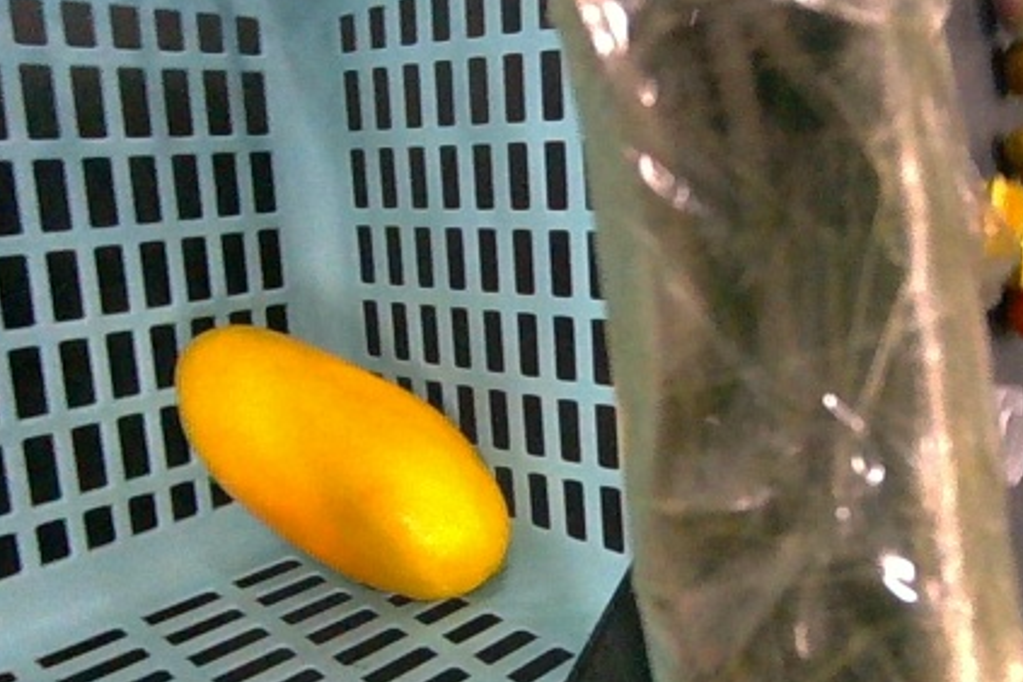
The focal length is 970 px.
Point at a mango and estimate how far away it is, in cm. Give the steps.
Location: (342, 460)
Edge pixels: (180, 360), (503, 565)
Span in the image = √((503 - 180)² + (565 - 360)²) = 383 px
True span ≈ 12.6 cm
Depth = focal length × true span / span in the image = 970 × 12.6 / 383 = 31.9 cm
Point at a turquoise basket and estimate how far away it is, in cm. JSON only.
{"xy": [76, 112], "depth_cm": 29.9}
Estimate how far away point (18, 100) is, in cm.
28.5
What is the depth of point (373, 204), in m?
0.350
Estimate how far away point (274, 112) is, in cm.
35.2
